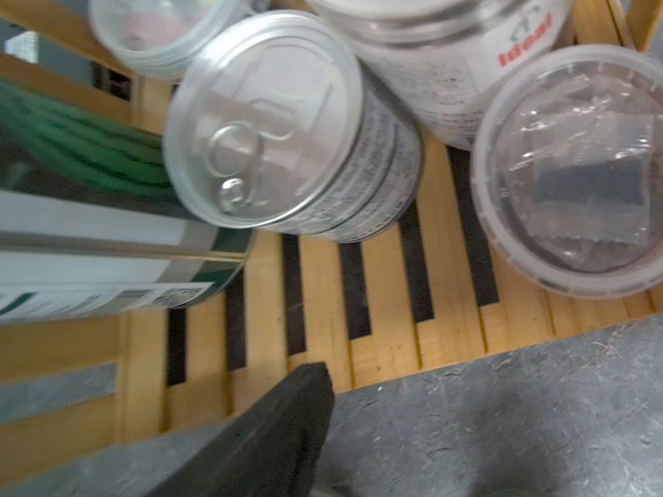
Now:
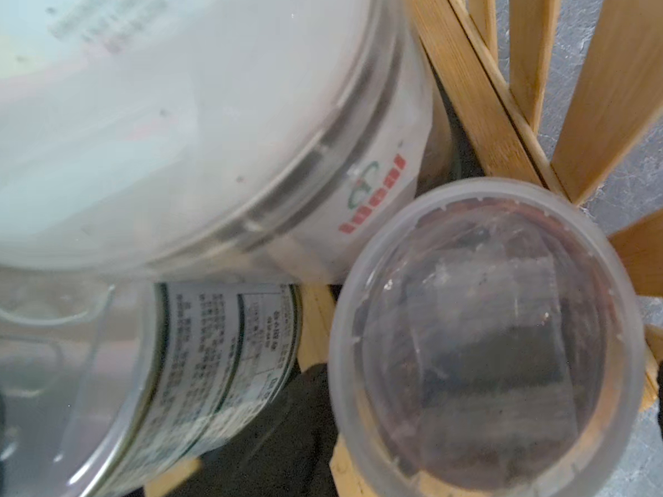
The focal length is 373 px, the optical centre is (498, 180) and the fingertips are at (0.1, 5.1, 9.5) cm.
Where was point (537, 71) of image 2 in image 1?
out of view
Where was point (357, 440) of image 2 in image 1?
[484, 212]
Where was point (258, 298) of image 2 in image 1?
[404, 134]
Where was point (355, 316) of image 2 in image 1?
[491, 132]
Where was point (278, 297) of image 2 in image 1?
[413, 142]
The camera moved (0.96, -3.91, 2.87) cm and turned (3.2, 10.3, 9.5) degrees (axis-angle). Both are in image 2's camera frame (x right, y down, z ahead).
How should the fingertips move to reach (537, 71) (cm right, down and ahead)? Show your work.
In image 1: out of view, so can't triangulate
Depth by eye ~ 13.6 cm
Right of the camera ~ 1.4 cm
Down from the camera ~ -3.7 cm
From the fingertips = (right, down, depth) - fingertips = (1.4, -3.7, 13.6) - (0.1, 5.1, 9.5) = (1.3, -8.8, 4.1) cm
Between the fingers? no
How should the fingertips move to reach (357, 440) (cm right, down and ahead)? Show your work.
In image 1: (484, 212)
Lens distortion: small
With the camera's turn undone = (484, 212) rotated by (-3.2, -10.3, -9.5) degrees = (423, 242)
Disparity in y = 242 - 440 = -198 px
Pixels from centre = 242 - 180 = 62 px
Depth = (focal length * move down - pixels from centre * move ahead) / disparity = (373 * (-3.91) - 62 * 2.87) / (-198) = (-1458.43 - 177.94) / (-198) = -1636.37 / (-198) = 8.3 cm
Right of the camera ~ -3.1 cm
Down from the camera ~ 5.4 cm
From the fingertips = (right, down, depth) - fingertips = (-3.1, 5.4, 8.3) - (0.1, 5.1, 9.5) = (-3.2, 0.3, -1.2) cm
Between the fingers? maybe
